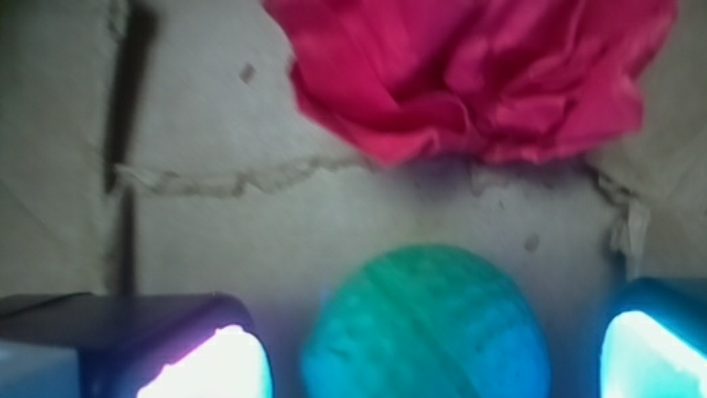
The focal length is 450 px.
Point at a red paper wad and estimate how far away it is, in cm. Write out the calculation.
Location: (489, 33)
Edges: (264, 0), (664, 38)
Apparent span = √((664 - 264)² + (38 - 0)²) = 402 px
Actual span ≈ 5.5 cm
Depth = focal length · actual span / apparent span = 450 · 5.5 / 402 = 6.2 cm
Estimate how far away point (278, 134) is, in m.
0.095
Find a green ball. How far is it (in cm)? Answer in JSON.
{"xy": [425, 364], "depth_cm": 5.8}
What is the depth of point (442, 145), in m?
0.067
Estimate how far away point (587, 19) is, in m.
0.063
